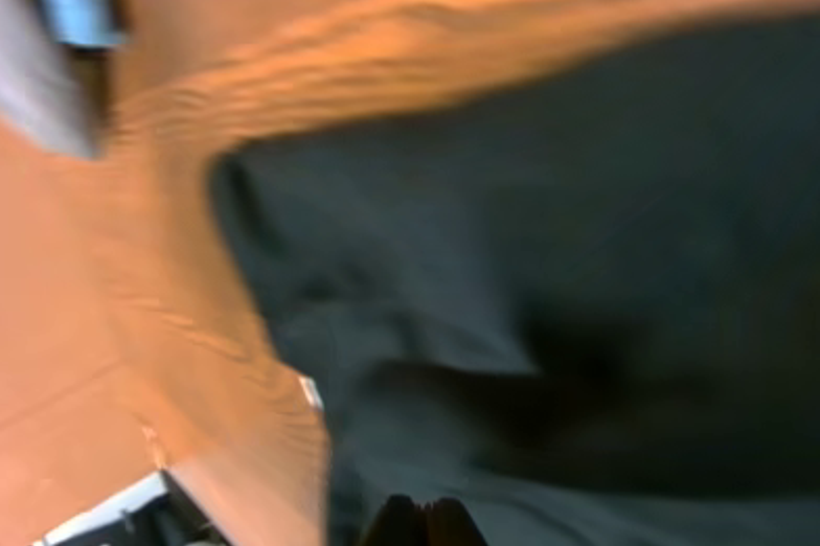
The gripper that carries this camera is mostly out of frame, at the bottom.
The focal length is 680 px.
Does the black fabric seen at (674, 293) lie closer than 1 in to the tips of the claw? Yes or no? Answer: no
